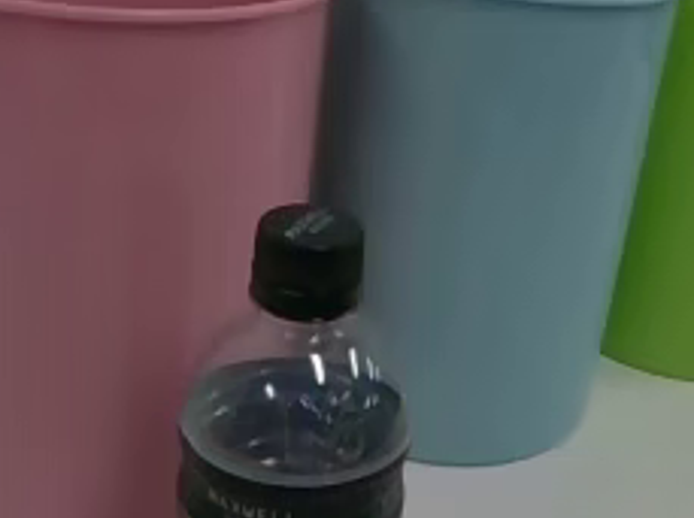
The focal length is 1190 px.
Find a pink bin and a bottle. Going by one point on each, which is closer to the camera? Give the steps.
Pink bin: pixel (77, 171), depth ≈ 37.3 cm
Bottle: pixel (289, 458), depth ≈ 32.7 cm
Compare the depths: 32.7 < 37.3
Closer to the camera: bottle
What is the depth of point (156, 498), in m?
0.440
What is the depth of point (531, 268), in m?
0.510
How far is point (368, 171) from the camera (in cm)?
49.5
